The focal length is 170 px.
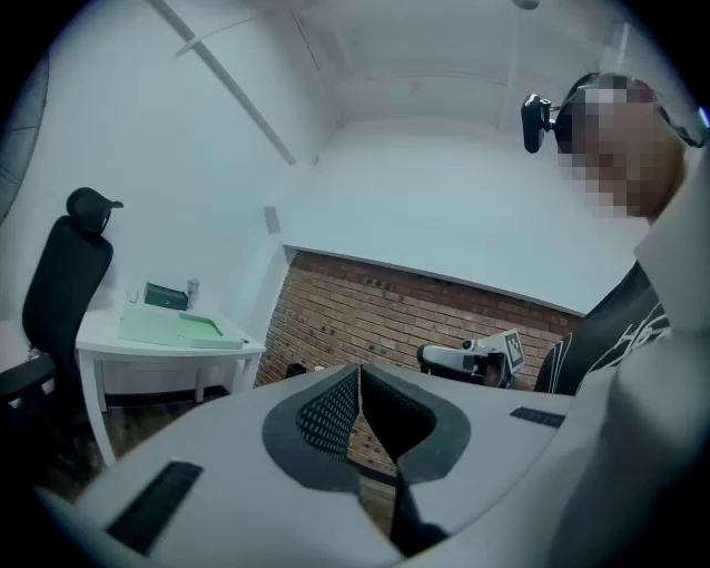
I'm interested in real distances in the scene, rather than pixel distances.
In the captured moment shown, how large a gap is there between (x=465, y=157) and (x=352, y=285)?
1360mm

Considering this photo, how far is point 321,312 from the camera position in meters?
1.183

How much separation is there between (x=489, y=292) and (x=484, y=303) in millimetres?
78

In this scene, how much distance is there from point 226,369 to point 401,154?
7.216ft

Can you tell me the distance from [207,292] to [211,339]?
0.588 metres

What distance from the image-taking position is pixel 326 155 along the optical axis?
1445mm

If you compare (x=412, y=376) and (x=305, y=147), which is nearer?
(x=412, y=376)

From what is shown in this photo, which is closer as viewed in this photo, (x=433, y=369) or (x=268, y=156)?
(x=433, y=369)

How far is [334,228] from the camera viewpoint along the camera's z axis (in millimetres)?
1155

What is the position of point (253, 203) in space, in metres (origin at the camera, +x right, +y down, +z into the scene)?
(-0.762, -0.603, 1.073)

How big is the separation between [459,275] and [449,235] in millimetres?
253

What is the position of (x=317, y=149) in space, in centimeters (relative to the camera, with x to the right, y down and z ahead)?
(-37.8, -135.8, 140.9)

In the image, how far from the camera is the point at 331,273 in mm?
1243

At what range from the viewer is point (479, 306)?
0.879 metres

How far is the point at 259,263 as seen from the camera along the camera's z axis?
1.226m

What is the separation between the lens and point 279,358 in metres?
1.187

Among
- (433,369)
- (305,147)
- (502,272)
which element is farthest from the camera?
(305,147)

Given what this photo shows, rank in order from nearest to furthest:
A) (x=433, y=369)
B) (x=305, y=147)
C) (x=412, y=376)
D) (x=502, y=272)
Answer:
(x=412, y=376), (x=433, y=369), (x=502, y=272), (x=305, y=147)

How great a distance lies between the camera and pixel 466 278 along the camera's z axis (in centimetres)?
82.1

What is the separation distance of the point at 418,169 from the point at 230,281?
1.626 meters

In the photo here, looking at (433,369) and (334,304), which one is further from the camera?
(334,304)

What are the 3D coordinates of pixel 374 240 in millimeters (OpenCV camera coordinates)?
(124, -280, 1041)

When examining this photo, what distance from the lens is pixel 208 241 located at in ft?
2.811
